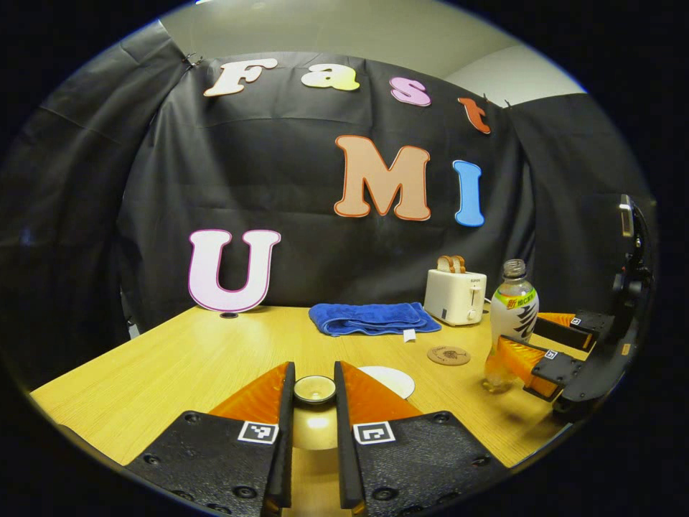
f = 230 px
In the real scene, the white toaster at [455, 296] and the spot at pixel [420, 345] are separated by 0.195 metres, point to point.
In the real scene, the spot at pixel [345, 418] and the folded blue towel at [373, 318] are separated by 0.511 metres, point to point.
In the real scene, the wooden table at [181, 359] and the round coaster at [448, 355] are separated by 0.481 metres, point to point.
